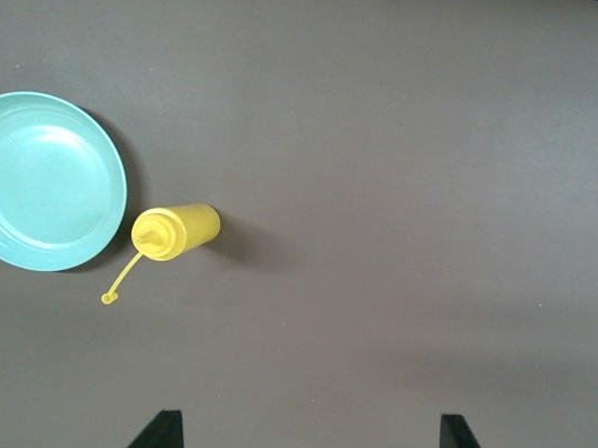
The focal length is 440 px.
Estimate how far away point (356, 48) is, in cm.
49.3
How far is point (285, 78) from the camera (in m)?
0.50
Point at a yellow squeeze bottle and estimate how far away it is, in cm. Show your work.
Position in the image: (166, 233)
Endpoints: (136, 219), (161, 260)
Size in pixels = √((161 - 136)² + (260 - 219)²) = 48 px
Real size ≈ 4.1 cm
Depth = focal length × real size / size in pixels = 440 × 4.1 / 48 = 37.6 cm
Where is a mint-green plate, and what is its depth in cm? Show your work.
Position in the image: (52, 183)
Endpoints: (52, 96), (52, 270)
Size in pixels = 270 - 96 = 174 px
Real size ≈ 19.5 cm
Depth = focal length × real size / size in pixels = 440 × 19.5 / 174 = 49.3 cm
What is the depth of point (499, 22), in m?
0.49
